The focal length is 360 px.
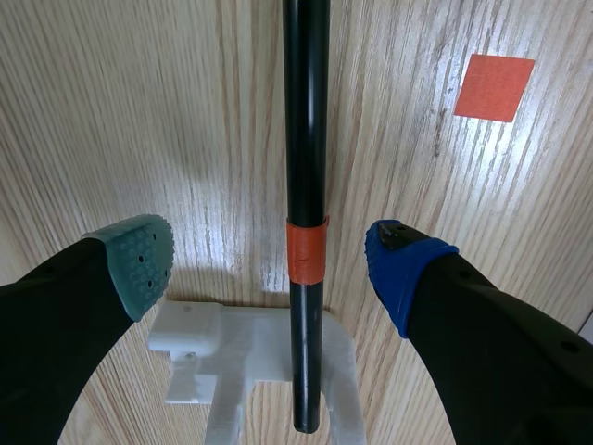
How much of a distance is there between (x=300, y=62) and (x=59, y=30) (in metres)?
0.073

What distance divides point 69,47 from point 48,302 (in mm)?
75

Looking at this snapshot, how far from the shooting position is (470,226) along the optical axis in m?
0.141

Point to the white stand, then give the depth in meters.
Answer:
[260, 372], 0.150 meters

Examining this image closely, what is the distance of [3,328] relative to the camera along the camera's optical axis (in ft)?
0.231

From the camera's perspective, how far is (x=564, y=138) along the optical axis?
12.2cm

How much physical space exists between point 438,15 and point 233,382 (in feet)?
0.472

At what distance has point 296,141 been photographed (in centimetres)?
9.7

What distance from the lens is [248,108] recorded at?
0.116m

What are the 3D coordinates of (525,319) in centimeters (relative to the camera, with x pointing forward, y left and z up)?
(7.0, -4.4, -1.9)

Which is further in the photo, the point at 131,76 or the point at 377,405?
the point at 377,405

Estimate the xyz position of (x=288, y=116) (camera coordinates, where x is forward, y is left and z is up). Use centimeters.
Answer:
(9.6, 0.4, 2.8)

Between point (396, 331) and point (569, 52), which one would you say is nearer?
point (569, 52)

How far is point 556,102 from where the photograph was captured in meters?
0.115

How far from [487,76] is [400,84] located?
2.7cm

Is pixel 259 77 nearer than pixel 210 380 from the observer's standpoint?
Yes

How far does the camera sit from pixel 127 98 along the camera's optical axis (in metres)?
0.114

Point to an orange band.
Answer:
(306, 251)

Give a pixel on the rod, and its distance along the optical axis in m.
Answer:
[306, 139], 0.097 m

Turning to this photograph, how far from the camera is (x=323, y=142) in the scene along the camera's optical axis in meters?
0.100
